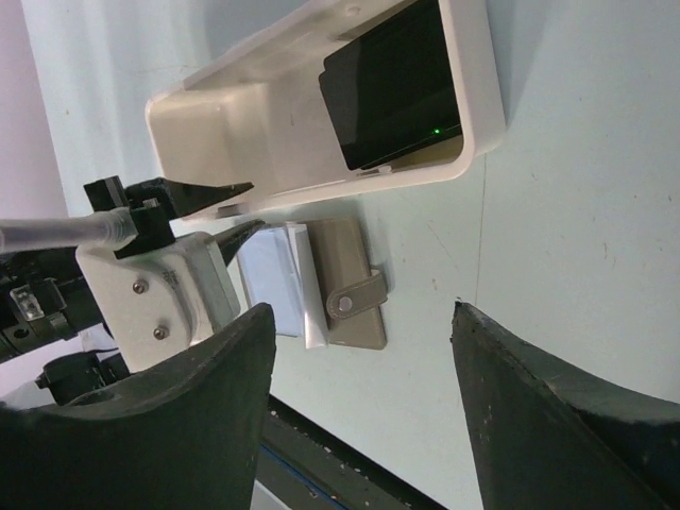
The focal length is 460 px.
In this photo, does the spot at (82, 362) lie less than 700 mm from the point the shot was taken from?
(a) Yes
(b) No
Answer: a
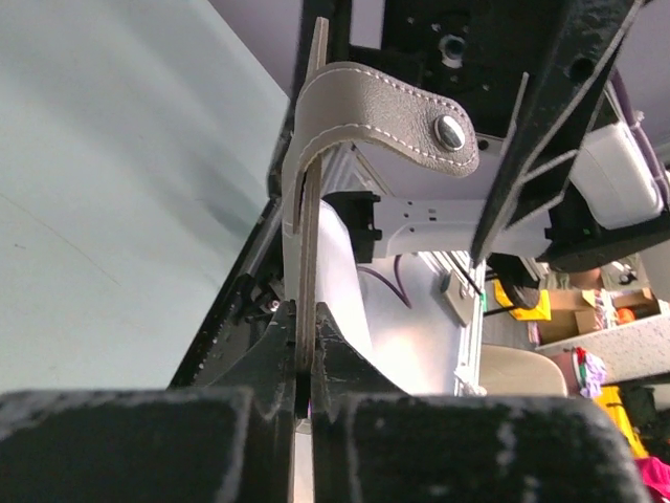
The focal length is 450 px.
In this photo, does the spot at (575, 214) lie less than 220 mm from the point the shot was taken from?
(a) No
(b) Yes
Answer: a
